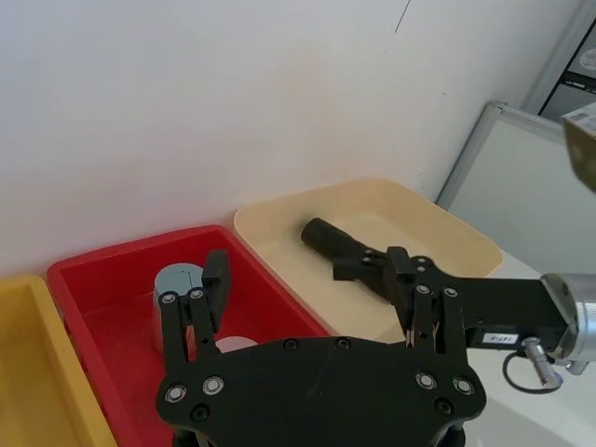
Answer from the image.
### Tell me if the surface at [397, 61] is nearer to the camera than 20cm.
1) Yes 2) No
2

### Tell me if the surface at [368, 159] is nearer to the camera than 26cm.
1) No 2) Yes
1

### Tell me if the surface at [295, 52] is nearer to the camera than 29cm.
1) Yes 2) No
2

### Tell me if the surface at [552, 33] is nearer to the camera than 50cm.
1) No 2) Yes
1

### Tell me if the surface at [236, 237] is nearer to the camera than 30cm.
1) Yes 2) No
2

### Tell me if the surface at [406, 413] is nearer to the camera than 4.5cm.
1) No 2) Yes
1

